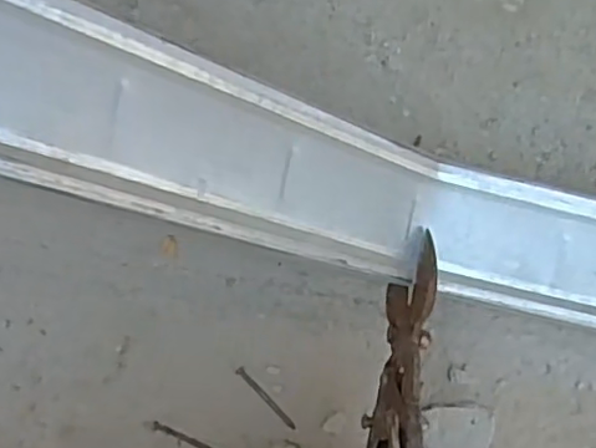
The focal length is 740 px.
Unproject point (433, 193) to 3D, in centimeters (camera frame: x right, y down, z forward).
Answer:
(7.4, -1.7, 40.5)

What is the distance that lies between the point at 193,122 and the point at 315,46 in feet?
0.565

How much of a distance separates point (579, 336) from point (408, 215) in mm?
151

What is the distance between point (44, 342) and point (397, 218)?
219 millimetres

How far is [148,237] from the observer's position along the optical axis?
1.436 ft

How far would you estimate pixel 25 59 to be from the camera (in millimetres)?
261

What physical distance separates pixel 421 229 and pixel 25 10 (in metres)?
0.231

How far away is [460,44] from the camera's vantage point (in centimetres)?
46.2

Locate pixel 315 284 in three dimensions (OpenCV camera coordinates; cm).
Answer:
(1.1, 3.6, 44.9)

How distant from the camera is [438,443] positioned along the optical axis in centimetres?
44.5

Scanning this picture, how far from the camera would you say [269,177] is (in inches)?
13.25

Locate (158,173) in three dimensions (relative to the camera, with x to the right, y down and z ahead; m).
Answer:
(-0.057, -0.021, 0.300)

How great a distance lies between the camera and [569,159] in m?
0.465

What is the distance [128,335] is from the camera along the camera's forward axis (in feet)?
1.442

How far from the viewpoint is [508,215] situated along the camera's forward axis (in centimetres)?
41.3

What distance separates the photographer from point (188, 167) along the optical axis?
1.010ft

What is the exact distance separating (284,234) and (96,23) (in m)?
0.124

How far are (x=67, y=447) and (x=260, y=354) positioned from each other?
0.124 m
